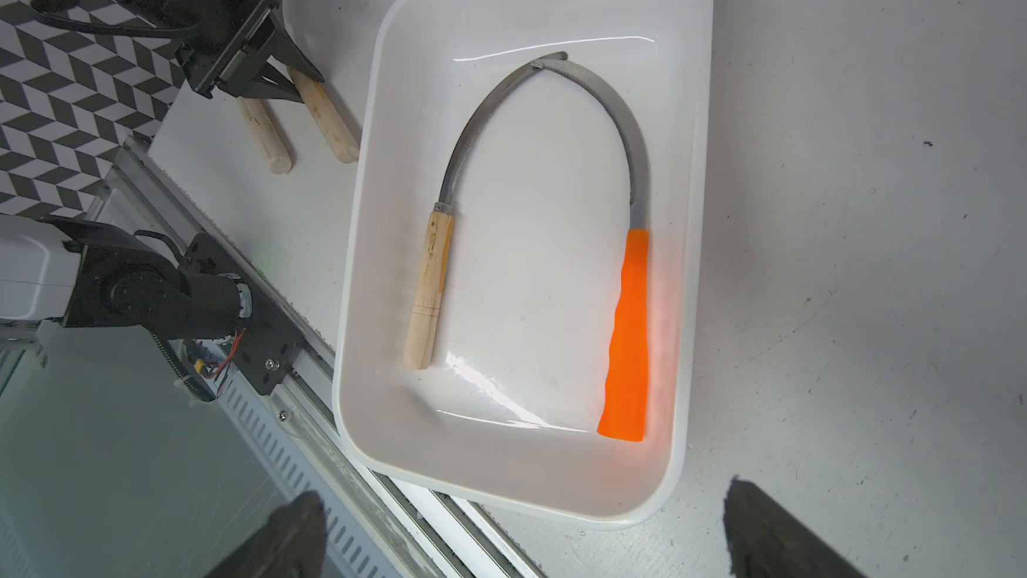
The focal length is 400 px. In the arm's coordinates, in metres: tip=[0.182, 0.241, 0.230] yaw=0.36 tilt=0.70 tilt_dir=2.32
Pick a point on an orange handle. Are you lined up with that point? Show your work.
Orange handle: pixel (626, 336)
Spot straight below the gripper: (579, 402)
Gap right in the image ≈ 0.035 m
Gap up in the image ≈ 0.045 m
Image right, in the arm's axes = (cos(yaw), sin(yaw)) = (cos(0.36), sin(0.36)) = (0.936, 0.352)
Image up, in the arm's axes = (-sin(yaw), cos(yaw)) = (-0.352, 0.936)
Move = gap right × image right + gap up × image up = 0.035 × (0.936, 0.352) + 0.045 × (-0.352, 0.936) = (0.017, 0.054) m
Target = tip + move = (0.182, 0.241) + (0.017, 0.054) = (0.199, 0.295) m
Length of the move = √(0.017² + 0.054²) = 0.057 m
Lined up (within 0.02 m)? 0.057 ≥ 0.02, so no
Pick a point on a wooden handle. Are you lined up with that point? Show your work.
Wooden handle: pixel (427, 293)
Spot straight below the gripper: (579, 402)
Gap right in the image ≈ -0.118 m
Gap up in the image ≈ 0.078 m
Image right, in the arm's axes = (cos(yaw), sin(yaw)) = (cos(0.36), sin(0.36)) = (0.936, 0.352)
Image up, in the arm's axes = (-sin(yaw), cos(yaw)) = (-0.352, 0.936)
Move = gap right × image right + gap up × image up = -0.118 × (0.936, 0.352) + 0.078 × (-0.352, 0.936) = (-0.138, 0.031) m
Target = tip + move = (0.182, 0.241) + (-0.138, 0.031) = (0.044, 0.272) m
Length of the move = √((-0.138)² + 0.031²) = 0.141 m
Lined up (within 0.02 m)? 0.141 ≥ 0.02, so no
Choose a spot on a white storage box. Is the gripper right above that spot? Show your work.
White storage box: pixel (369, 158)
Spot straight below the gripper: (579, 402)
Gap right in the image ≈ -0.148 m
Gap up in the image ≈ 0.171 m
Image right, in the arm's axes = (cos(yaw), sin(yaw)) = (cos(0.36), sin(0.36)) = (0.936, 0.352)
Image up, in the arm's axes = (-sin(yaw), cos(yaw)) = (-0.352, 0.936)
Move = gap right × image right + gap up × image up = -0.148 × (0.936, 0.352) + 0.171 × (-0.352, 0.936) = (-0.199, 0.108) m
Target = tip + move = (0.182, 0.241) + (-0.199, 0.108) = (-0.017, 0.349) m
Length of the move = √((-0.199)² + 0.108²) = 0.226 m
Lined up (within 0.02 m)? 0.226 ≥ 0.02, so no
